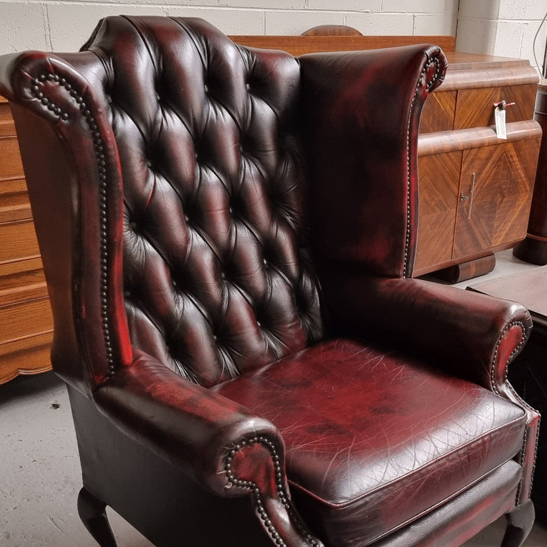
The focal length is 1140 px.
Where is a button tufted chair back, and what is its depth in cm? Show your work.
Location: (206, 197)
Edge pixels: (176, 18), (237, 375)
Span in the image = √((237 − 176)² + (375 − 18)²) = 362 px
Physical span ≈ 64.6 cm
Depth = focal length × physical span ÷ span in the image = 1140 × 64.6 ÷ 362 = 203.4 cm
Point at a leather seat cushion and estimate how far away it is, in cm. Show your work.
Location: (377, 436)
Edge pixels: (214, 387), (512, 456)
Span in the image = √((512 − 214)² + (456 − 387)²) = 306 px
Physical span ≈ 50.1 cm
Depth = focal length × physical span ÷ span in the image = 1140 × 50.1 ÷ 306 = 186.6 cm
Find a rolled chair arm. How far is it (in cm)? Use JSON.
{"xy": [222, 469], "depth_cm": 160.7}
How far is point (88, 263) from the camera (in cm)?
177.0
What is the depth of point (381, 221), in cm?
212.1
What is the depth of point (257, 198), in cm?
212.2
